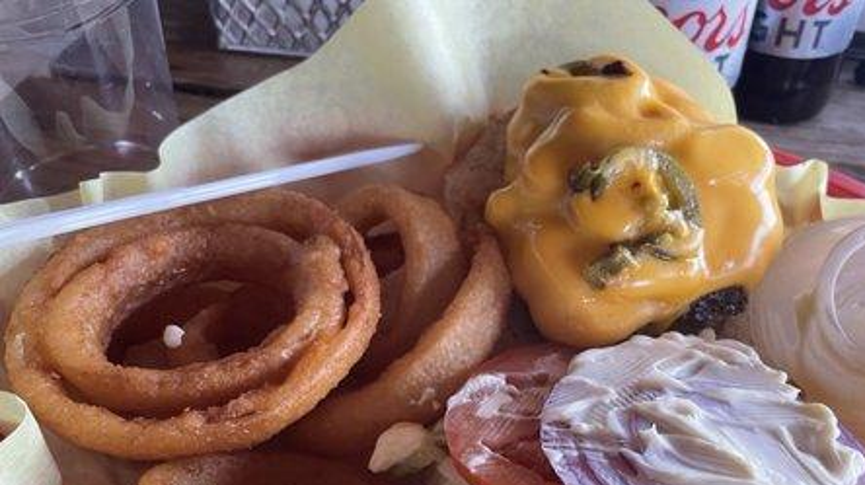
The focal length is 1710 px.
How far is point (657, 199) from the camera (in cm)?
43.6
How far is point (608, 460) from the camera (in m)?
0.383
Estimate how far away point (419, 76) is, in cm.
48.7
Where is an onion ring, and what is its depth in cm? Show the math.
Pixel: (170, 267)
Opposite edges: (45, 349), (341, 271)
Size in pixels = sqrt((341 - 45)^2 + (349 - 271)^2) = 306 px
Real size ≈ 7.7 cm
Depth = focal length * real size / size in pixels = 1710 * 7.7 / 306 = 43.0 cm
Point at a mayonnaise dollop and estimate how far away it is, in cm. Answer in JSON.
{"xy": [714, 458], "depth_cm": 38.0}
